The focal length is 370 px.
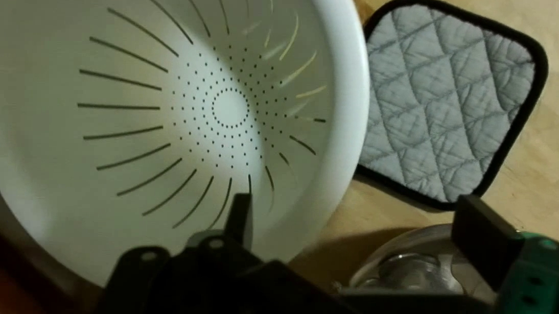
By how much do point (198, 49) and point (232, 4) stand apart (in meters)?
0.065

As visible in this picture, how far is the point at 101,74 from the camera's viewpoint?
334 millimetres

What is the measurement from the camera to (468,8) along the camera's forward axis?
1.087 ft

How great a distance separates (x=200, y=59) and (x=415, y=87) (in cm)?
20.7

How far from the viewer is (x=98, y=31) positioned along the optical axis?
12.62 inches

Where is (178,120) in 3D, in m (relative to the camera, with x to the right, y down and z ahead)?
(-0.103, -0.037, 0.383)

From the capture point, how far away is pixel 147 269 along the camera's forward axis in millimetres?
100

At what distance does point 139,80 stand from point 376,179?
245mm

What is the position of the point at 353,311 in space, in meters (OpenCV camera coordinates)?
(0.015, 0.032, 0.076)

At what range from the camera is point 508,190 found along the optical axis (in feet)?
1.109

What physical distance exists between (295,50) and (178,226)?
18.2 centimetres

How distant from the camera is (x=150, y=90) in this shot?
37.3cm

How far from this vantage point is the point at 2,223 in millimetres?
467

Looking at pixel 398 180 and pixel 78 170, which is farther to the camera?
pixel 398 180

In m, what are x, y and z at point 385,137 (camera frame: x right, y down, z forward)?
(0.097, -0.018, 0.345)

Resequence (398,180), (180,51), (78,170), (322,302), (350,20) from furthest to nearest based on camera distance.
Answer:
(180,51) > (398,180) > (78,170) > (350,20) > (322,302)

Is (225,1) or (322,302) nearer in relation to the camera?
(322,302)

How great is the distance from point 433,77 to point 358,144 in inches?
6.45

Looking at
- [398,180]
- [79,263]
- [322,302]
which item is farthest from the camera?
[398,180]

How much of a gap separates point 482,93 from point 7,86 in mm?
380

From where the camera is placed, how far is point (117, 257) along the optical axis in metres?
0.276

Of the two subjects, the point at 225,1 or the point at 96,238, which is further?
the point at 225,1

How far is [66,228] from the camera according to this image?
0.282 m
